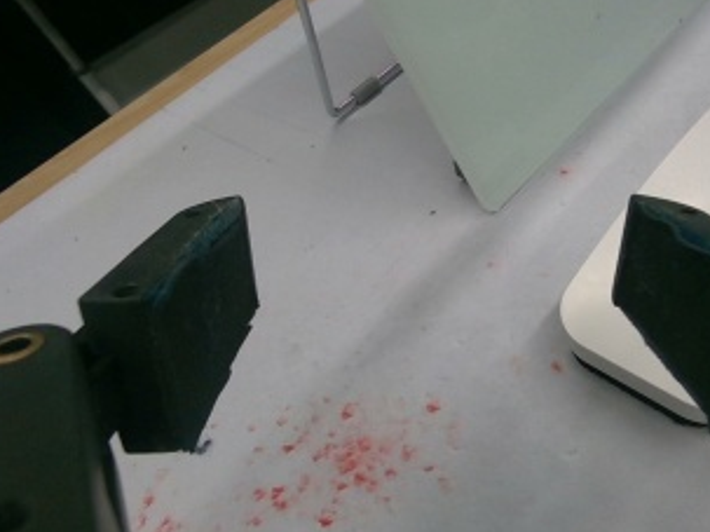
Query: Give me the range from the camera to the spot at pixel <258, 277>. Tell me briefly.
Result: Roughly 10.0 in.
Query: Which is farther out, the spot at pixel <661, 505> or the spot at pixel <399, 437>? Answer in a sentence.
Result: The spot at pixel <399, 437> is further away.
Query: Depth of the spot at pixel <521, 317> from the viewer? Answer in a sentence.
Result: The depth is 7.4 in.
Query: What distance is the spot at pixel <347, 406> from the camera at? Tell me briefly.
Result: Approximately 7.6 in.
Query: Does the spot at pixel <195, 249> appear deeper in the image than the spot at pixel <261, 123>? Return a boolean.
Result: False
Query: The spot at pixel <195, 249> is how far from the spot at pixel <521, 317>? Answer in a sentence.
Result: That's roughly 5.5 in.
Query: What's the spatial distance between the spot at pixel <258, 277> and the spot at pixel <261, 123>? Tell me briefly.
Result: ~5.5 in
